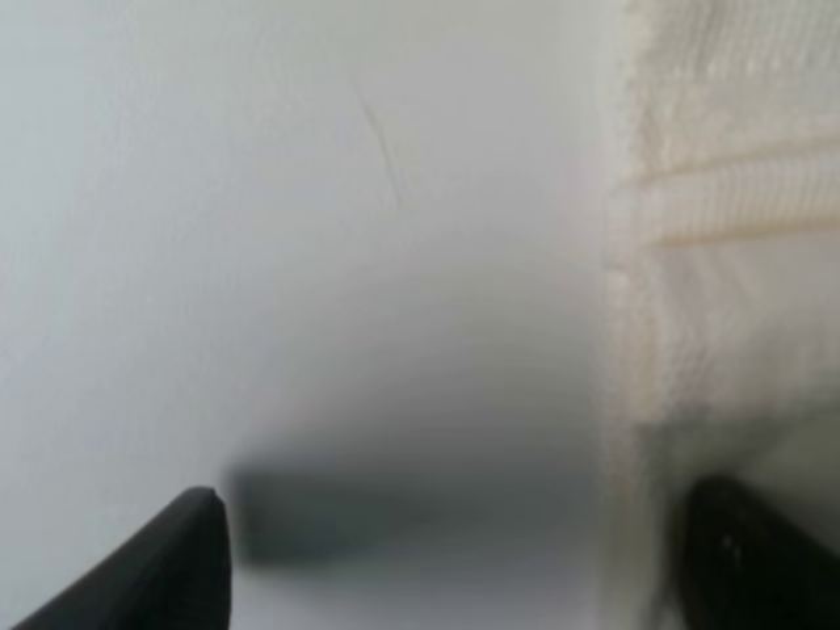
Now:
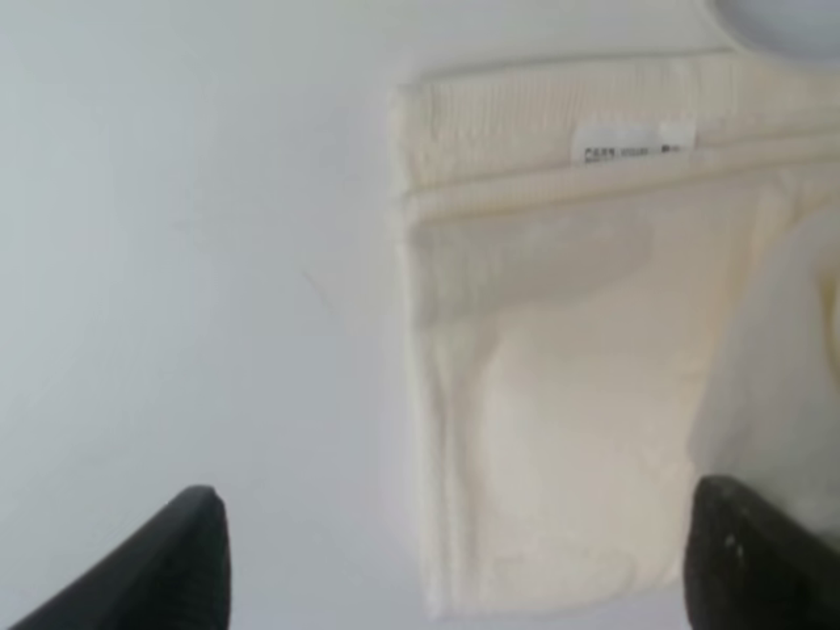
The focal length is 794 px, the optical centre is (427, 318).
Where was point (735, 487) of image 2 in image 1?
on the gripper
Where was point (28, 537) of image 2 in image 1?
out of view
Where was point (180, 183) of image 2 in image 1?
out of view
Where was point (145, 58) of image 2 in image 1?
out of view
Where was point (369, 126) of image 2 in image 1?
out of view
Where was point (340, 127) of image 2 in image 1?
out of view
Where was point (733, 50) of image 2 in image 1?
out of view
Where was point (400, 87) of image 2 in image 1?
out of view
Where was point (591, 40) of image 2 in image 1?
out of view
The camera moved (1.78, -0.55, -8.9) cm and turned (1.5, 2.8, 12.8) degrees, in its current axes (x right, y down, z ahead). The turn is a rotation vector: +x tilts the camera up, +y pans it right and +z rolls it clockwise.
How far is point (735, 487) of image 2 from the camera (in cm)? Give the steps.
In image 1: it moves with the camera, so can't triangulate
Depth by eye ≈ 11.5 cm
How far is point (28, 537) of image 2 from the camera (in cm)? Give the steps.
In image 1: out of view, so can't triangulate
Depth by eye ≈ 20.7 cm
